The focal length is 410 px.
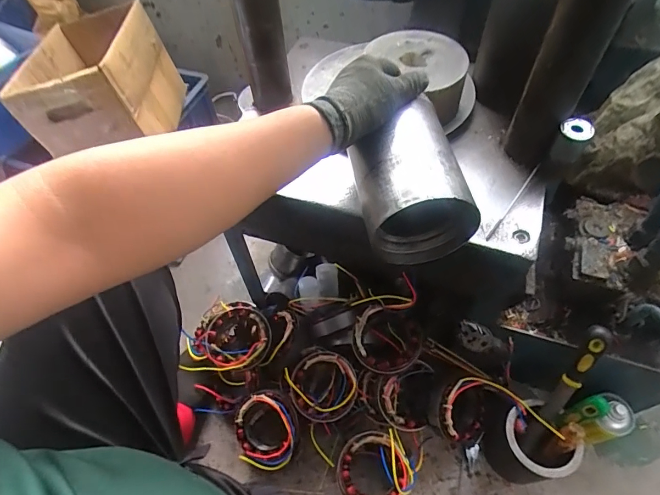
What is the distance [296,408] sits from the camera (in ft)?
2.37

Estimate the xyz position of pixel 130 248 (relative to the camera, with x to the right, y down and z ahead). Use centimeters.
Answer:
(-15.5, 0.1, 32.0)

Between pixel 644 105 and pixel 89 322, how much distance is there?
0.81 meters

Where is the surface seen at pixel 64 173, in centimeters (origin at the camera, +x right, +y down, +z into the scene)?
(-18.8, -5.2, 29.2)

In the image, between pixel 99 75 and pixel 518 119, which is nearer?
pixel 518 119

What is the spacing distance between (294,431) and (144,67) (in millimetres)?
744

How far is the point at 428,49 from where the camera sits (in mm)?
593

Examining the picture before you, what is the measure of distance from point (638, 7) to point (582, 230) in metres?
0.52

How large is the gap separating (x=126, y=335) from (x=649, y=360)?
70.7cm

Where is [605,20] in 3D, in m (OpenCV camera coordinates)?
(0.283, -0.233, 0.423)

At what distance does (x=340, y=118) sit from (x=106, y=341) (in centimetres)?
33.5

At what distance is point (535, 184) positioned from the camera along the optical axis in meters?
0.55

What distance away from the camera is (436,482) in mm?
743

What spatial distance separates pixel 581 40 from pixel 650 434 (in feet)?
2.41

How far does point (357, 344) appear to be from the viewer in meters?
0.70

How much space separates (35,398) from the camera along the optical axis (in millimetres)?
388

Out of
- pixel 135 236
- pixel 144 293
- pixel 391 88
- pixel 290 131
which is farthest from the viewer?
pixel 144 293

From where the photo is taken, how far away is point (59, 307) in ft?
1.01

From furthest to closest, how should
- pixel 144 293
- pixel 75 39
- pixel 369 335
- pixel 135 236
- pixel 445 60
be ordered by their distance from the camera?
1. pixel 75 39
2. pixel 369 335
3. pixel 445 60
4. pixel 144 293
5. pixel 135 236

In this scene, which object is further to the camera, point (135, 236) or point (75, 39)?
point (75, 39)

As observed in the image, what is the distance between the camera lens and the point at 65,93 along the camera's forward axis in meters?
0.66

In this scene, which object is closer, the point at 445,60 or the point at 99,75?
the point at 445,60

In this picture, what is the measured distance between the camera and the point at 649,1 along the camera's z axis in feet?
2.64
